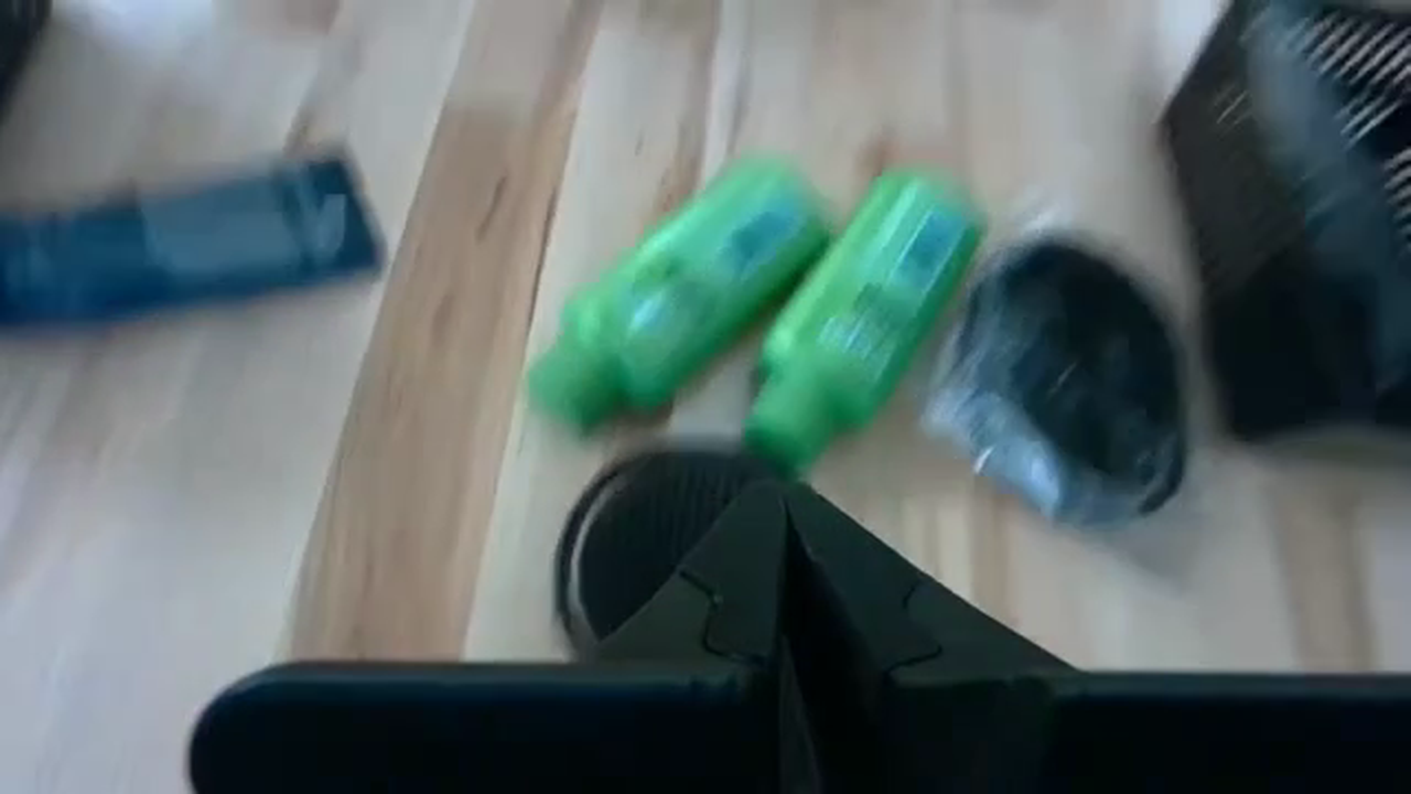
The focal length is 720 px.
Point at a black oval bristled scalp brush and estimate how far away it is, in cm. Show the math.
Location: (644, 514)
Endpoints: (555, 599), (719, 448)
Span in pixels = sqrt((719 - 555)**2 + (599 - 448)**2) = 223 px
Real span ~ 6.0 cm
Depth = focal length * real span / span in pixels = 720 * 6.0 / 223 = 19.4 cm
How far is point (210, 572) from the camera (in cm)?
17.9
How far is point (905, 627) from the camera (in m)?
0.063
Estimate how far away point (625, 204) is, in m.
0.233
